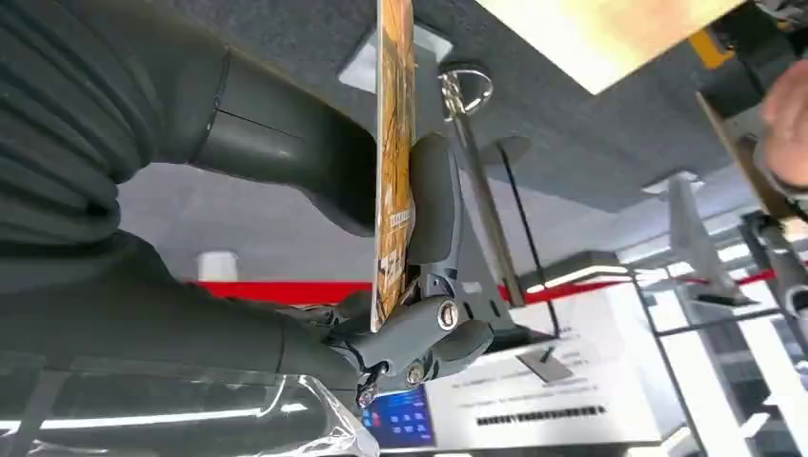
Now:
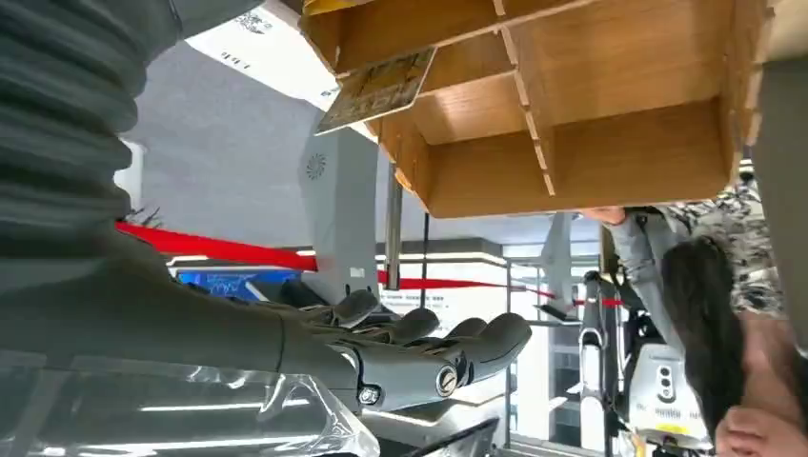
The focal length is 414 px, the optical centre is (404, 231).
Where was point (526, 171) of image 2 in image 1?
out of view
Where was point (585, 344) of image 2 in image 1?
[799, 309]
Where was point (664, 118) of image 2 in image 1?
out of view
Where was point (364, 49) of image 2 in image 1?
out of view
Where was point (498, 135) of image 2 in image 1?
out of view
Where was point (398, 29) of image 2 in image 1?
out of view
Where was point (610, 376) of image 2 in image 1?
out of view
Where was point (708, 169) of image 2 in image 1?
out of view
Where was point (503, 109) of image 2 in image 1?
out of view
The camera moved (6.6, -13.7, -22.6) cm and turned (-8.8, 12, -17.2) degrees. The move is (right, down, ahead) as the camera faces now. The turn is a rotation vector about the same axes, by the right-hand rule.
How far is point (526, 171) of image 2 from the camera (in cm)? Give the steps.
In image 1: out of view, so can't triangulate
Depth by eye ~ 28.5 cm
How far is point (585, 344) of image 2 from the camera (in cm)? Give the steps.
In image 1: (799, 309)
Lens distortion: small
With the camera's turn undone = (799, 309) rotated by (8.8, -12, 17.2) degrees = (628, 321)
Disparity in x = 628 - 585 = 43 px
Pixels from centre = 628 - 404 = 224 px
Depth = (focal length * move right - pixels from centre * move ahead) / disparity = (414 * 6.6 - 224 * (-22.6)) / 43 = (2732.4 - (-5062.4)) / 43 = 7794.8 / 43 = 181.3 cm
